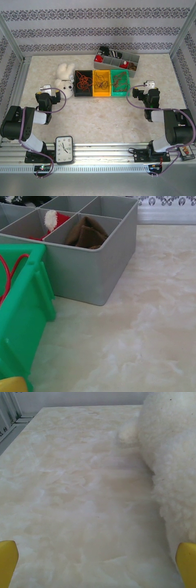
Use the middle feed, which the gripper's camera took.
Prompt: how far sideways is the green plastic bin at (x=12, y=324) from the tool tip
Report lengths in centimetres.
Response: 8.3 cm left

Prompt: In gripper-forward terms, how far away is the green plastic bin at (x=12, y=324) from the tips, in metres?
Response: about 0.060 m

